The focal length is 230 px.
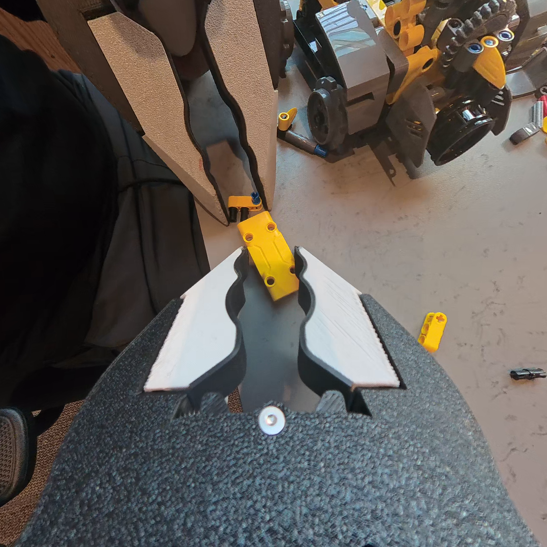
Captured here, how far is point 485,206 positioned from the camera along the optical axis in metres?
0.157

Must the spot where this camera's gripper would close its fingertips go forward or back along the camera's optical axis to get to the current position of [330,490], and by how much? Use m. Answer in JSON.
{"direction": "back", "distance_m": 0.111}

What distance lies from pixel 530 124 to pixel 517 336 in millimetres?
148

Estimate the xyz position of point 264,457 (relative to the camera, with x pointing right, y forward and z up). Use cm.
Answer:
(-0.2, 4.6, -3.7)

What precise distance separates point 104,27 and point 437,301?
0.709 ft

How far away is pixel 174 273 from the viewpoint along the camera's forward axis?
26.8 centimetres

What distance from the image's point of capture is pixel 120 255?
0.253 m

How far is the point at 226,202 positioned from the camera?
0.536 feet

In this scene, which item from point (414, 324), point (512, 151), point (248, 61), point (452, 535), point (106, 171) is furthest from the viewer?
point (106, 171)

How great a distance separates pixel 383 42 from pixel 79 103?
0.323 meters

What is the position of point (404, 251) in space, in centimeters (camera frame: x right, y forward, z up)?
(8.7, 15.3, 1.5)

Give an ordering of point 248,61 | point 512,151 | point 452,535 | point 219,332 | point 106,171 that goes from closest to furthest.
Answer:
point 452,535, point 219,332, point 248,61, point 512,151, point 106,171

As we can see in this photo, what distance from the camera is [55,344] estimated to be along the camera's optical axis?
0.259m

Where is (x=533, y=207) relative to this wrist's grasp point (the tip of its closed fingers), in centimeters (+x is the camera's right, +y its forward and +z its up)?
(17.7, 0.3, 3.1)

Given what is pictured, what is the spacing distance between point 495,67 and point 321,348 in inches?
6.01

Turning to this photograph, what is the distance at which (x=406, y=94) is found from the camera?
0.128 metres

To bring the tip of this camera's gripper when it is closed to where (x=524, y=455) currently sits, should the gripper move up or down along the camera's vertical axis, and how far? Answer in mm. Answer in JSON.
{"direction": "down", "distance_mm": 114}

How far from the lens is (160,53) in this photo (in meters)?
0.102

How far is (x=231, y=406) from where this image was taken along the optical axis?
0.456 ft

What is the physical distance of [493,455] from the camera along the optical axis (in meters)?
0.127

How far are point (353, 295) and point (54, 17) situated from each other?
161 millimetres

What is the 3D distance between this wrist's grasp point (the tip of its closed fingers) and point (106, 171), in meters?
0.232

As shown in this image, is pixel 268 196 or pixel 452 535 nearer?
pixel 452 535

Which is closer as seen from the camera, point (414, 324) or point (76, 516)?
point (76, 516)

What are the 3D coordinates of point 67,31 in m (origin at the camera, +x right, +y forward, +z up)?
(-0.082, 0.091, 0.097)

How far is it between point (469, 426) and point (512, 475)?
0.432 feet

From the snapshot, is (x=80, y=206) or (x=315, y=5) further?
(x=80, y=206)
